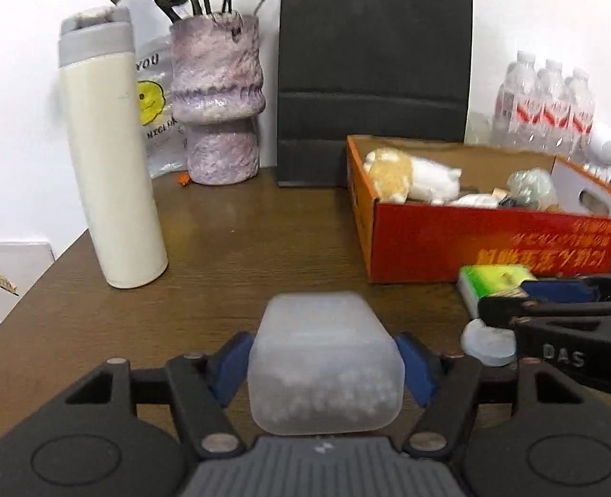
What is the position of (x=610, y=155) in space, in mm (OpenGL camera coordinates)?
(560, 176, -457)

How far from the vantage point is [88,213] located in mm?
246

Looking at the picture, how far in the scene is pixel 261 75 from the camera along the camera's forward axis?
0.451m

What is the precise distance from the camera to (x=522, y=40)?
1.462 ft

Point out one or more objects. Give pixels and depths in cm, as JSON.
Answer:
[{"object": "white round disc", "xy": [489, 341], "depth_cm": 20.4}, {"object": "green packet", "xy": [489, 277], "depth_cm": 24.8}, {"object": "red cardboard tray", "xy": [493, 246], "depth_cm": 25.5}, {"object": "brown counter", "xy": [251, 266], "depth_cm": 31.0}, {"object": "frosted plastic box", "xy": [324, 368], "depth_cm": 11.5}]

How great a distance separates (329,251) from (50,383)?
0.862 feet

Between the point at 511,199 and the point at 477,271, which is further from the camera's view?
the point at 511,199

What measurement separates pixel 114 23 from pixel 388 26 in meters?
0.334

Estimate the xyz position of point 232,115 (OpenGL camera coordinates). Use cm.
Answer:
(-9.7, 17.4, -43.5)

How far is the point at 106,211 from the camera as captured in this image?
0.802 ft

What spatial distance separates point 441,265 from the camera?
26.7 cm

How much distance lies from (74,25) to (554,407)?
310 mm

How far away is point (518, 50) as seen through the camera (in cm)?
45.6

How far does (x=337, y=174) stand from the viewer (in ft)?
1.538

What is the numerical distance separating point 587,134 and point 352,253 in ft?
1.708

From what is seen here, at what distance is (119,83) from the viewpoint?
0.209m

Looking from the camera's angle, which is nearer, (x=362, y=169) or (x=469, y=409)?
(x=469, y=409)

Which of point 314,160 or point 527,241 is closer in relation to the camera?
point 527,241
